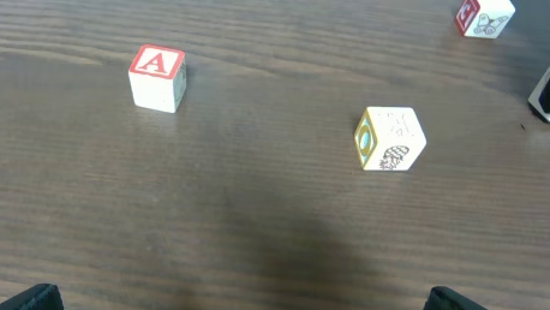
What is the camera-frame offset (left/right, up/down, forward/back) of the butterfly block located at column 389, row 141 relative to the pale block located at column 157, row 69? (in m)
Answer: right: 0.141 / down: 0.048 / back: 0.021
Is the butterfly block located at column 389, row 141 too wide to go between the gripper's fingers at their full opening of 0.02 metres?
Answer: Yep.
